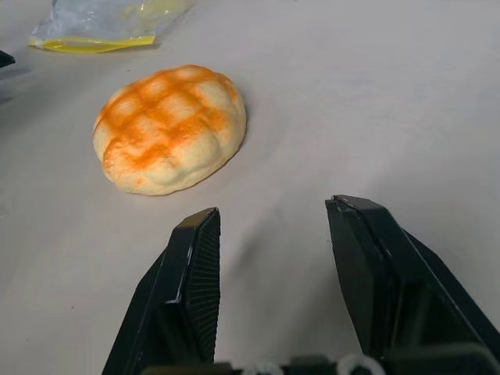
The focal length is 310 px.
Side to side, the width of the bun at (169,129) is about 3.5 inches.
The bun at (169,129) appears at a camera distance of 6.4 inches.
